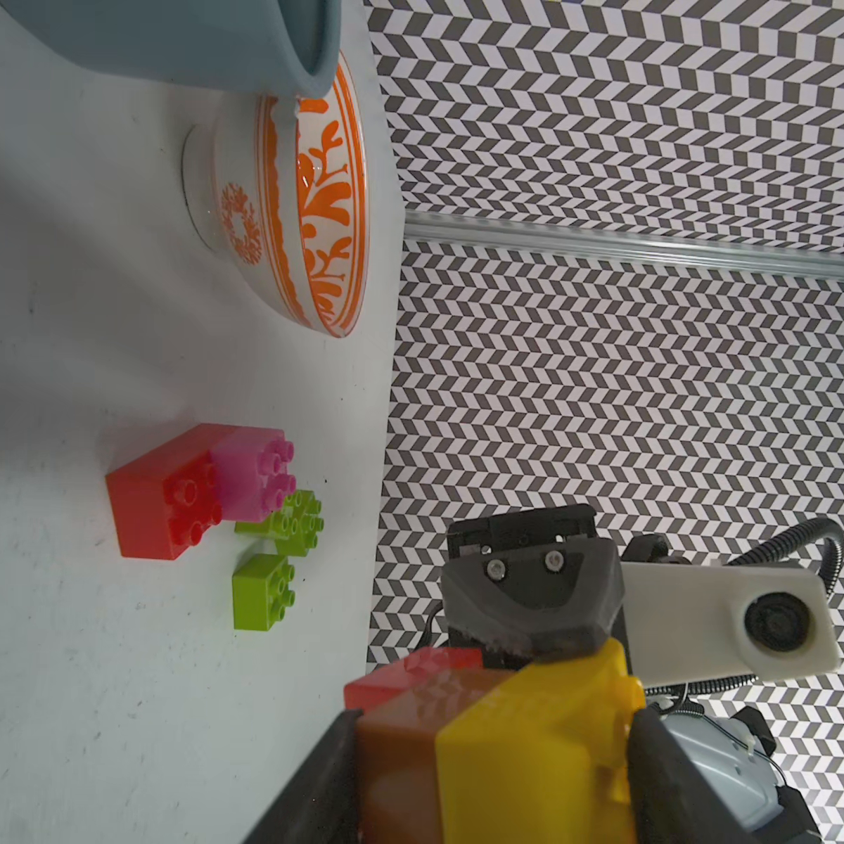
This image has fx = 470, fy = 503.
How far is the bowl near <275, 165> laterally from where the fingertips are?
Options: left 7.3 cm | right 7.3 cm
left 7.3 cm
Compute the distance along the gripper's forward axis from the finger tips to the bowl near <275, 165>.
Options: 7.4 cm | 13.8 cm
13.8 cm
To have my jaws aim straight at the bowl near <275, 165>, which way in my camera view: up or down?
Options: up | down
up
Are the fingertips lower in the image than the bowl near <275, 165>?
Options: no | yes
yes
